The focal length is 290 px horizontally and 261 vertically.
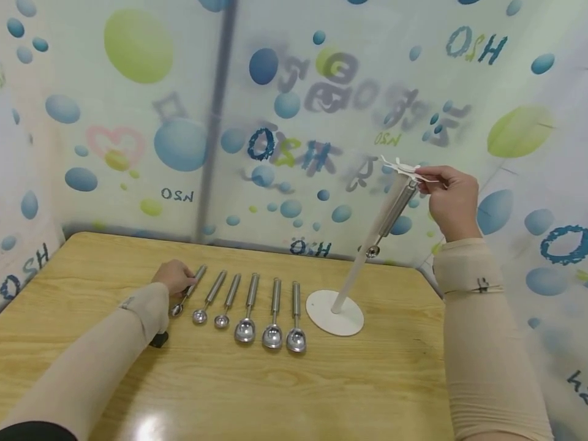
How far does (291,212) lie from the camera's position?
30.99 inches

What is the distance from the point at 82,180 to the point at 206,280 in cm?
38.7

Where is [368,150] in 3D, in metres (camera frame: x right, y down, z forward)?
(0.179, -0.189, 0.725)

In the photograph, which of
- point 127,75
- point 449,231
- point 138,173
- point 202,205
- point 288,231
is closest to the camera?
point 449,231

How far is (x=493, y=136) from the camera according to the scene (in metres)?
0.715

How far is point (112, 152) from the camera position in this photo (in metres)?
0.620

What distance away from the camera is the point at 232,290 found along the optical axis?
2.161 feet

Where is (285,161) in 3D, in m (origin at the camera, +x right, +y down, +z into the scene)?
(-0.020, -0.158, 0.707)

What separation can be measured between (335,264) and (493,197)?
0.430 meters

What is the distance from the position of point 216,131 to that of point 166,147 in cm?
12.1

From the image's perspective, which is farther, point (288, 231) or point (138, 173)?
point (288, 231)

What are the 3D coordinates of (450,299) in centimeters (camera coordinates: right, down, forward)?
(21.4, 12.0, 42.2)

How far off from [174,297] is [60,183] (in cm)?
39.3

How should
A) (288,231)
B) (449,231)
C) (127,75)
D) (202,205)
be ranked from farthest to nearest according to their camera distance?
(288,231) > (202,205) > (127,75) > (449,231)

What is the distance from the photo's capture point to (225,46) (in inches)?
20.88

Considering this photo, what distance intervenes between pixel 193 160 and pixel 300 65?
0.318m

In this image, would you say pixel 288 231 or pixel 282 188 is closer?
pixel 282 188

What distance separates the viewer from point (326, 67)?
0.607 metres

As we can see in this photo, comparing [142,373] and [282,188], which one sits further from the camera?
[282,188]

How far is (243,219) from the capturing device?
2.553 ft

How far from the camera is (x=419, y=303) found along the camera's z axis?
0.798m

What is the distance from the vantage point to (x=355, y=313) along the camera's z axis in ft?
2.284

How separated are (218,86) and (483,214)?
71.9cm
